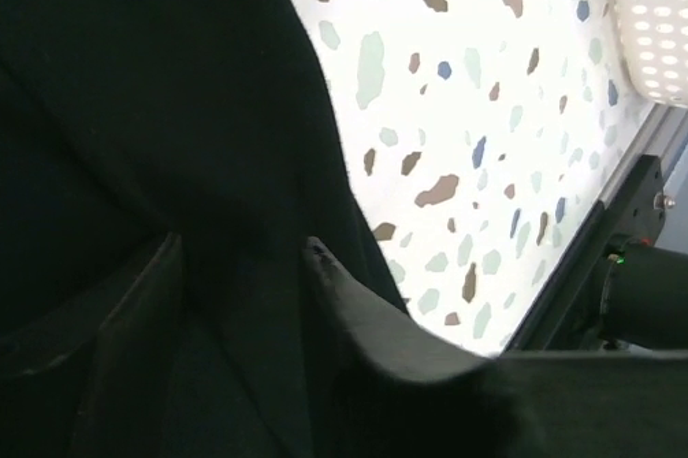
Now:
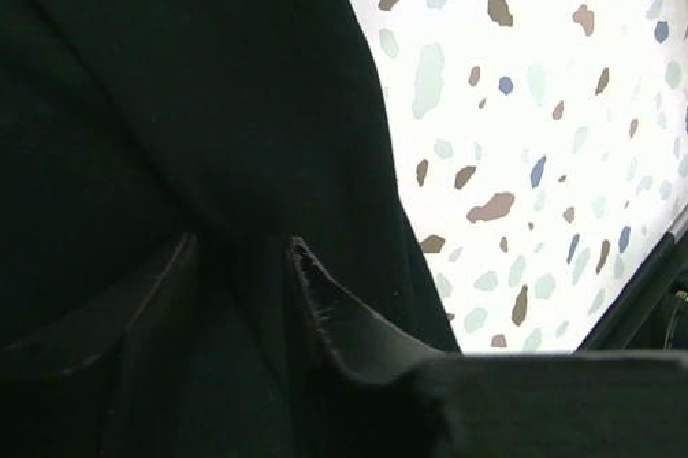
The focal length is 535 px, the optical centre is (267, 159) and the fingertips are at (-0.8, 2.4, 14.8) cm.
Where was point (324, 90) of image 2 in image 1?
[269, 87]
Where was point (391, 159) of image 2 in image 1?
[340, 151]
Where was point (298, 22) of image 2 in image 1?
[238, 19]
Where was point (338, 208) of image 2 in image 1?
[290, 205]
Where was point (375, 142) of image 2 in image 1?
[325, 135]
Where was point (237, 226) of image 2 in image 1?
[189, 233]
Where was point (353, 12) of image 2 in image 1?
[292, 6]
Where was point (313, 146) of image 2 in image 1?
[261, 145]
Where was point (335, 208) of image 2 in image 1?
[287, 205]
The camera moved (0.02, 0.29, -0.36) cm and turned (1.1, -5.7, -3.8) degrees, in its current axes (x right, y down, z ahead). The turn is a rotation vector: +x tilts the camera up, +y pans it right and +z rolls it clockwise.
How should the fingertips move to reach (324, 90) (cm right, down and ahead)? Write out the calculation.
Same point in image 1: (269, 87)
Lens distortion: small
Corrected for the turn = (269, 87) rotated by (-1.1, 5.7, 3.8) degrees = (327, 99)
Parallax in y = 99 - 90 = 9 px, too small to triangulate
Depth by eye ≈ 15.5 cm
Right of the camera = (x - centre x) × depth / focal length = (324 - 267) × 15.5 / 535 = 1.7 cm
Down from the camera = (y - centre y) × depth / focal length = (90 - 159) × 15.5 / 535 = -2.0 cm
Offset = (right, down, depth) - fingertips = (1.7, -2.0, 15.5) - (-0.8, 2.4, 14.8) = (2.5, -4.4, 0.7) cm
Between the fingers? no
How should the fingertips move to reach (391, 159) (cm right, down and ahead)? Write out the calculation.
Same point in image 1: (340, 151)
Lens distortion: small
Corrected for the turn = (340, 151) rotated by (-1.1, 5.7, 3.8) degrees = (395, 168)
Parallax in y = 168 - 159 = 9 px, too small to triangulate
Depth by eye ≈ 17.2 cm
Right of the camera = (x - centre x) × depth / focal length = (391 - 267) × 17.2 / 535 = 4.0 cm
Down from the camera = (y - centre y) × depth / focal length = (159 - 159) × 17.2 / 535 = 0.0 cm
Offset = (right, down, depth) - fingertips = (4.0, 0.0, 17.2) - (-0.8, 2.4, 14.8) = (4.8, -2.4, 2.4) cm
Between the fingers? no
